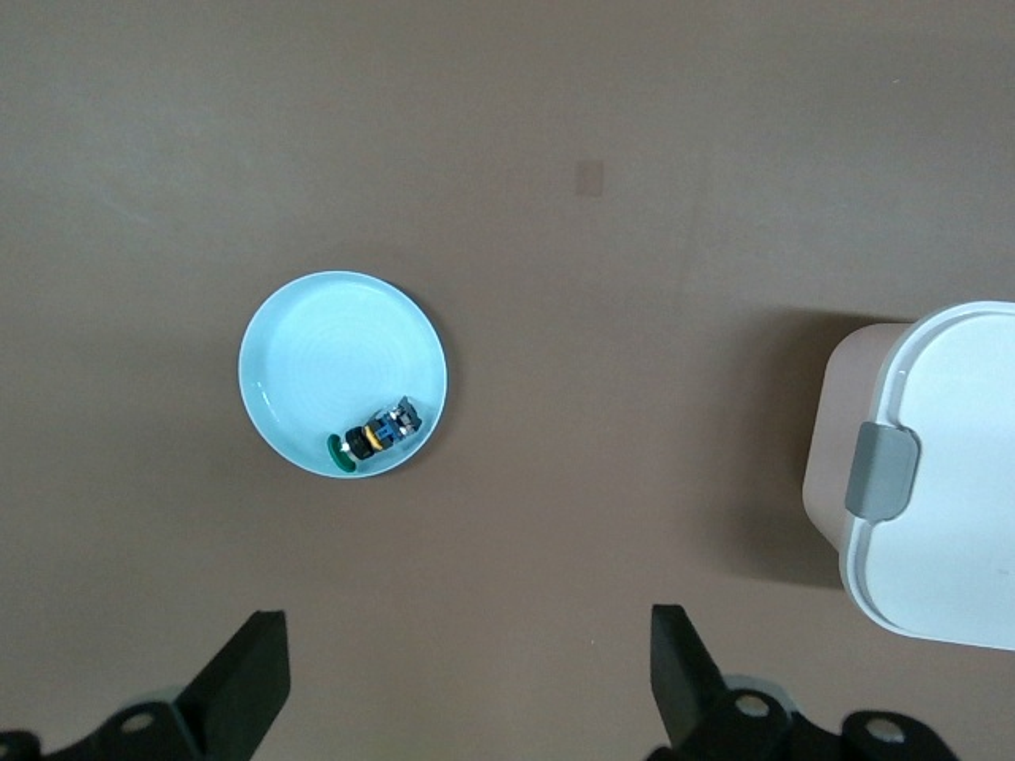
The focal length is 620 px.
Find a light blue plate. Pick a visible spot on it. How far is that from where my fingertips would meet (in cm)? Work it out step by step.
Where the fingertips would meet: pixel (473, 619), depth ≈ 16.4 cm
Light blue plate: pixel (340, 344), depth ≈ 55.3 cm
Forward = object depth − fingertip depth = 55.3 − 16.4 = 38.9 cm
Right of the fingertips ≈ -14.4 cm
Down from the fingertips ≈ -10.1 cm
Distance = √(forward² + right² + down²) = √(38.9² + (-14.4)² + (-10.1)²) = 42.7 cm
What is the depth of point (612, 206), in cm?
52.7
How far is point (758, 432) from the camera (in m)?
0.557
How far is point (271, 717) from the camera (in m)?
0.141
